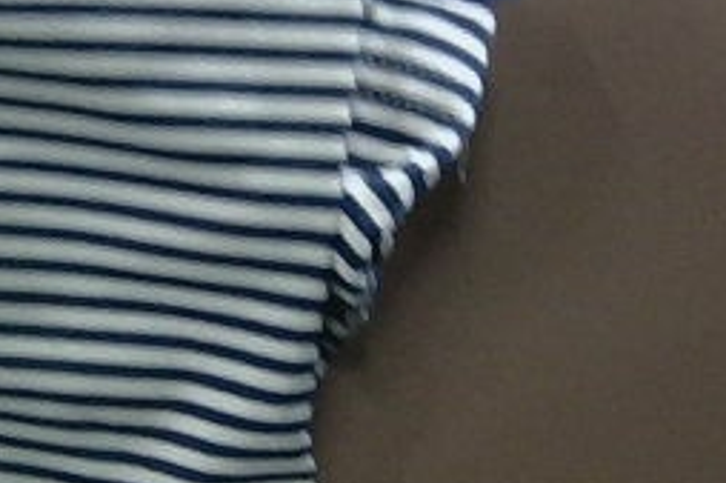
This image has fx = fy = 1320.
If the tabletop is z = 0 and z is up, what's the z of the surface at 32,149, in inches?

about 0.0 in

